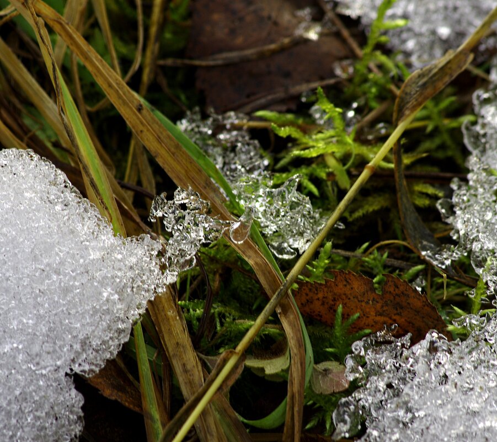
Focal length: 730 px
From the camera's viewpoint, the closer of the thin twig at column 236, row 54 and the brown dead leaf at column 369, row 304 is the brown dead leaf.
